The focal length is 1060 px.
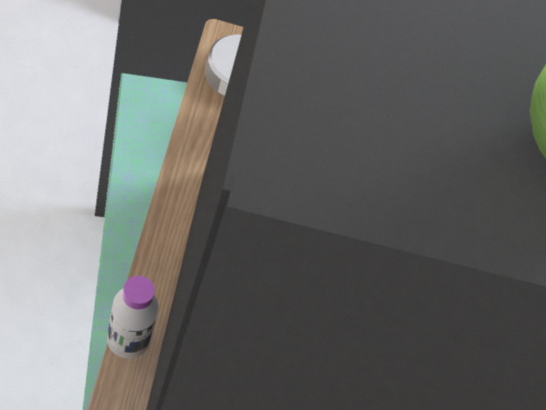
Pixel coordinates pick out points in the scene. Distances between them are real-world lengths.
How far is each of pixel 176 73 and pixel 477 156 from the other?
4.225ft

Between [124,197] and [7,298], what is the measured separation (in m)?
0.880

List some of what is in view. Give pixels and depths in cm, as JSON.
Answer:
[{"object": "bottle", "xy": [133, 318], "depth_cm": 103.6}]

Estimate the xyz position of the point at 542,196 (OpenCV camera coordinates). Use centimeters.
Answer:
(12.9, -0.4, 50.4)

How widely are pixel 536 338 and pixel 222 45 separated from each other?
0.861 meters

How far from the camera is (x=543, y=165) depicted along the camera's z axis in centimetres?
51.5

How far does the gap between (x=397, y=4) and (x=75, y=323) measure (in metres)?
1.552

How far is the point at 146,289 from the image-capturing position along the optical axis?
1.026 meters

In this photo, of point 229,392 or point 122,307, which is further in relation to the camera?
point 122,307

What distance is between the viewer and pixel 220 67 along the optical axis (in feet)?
4.247

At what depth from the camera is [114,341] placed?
3.564 ft

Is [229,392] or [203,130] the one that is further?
[203,130]

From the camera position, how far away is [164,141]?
1.263 meters

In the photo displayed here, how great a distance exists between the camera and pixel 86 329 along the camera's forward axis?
6.571 ft

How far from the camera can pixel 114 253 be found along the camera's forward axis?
116.9 centimetres

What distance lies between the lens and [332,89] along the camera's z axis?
1.682ft

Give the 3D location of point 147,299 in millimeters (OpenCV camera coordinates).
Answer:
(-121, 91, 1021)

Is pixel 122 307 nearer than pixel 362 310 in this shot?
No
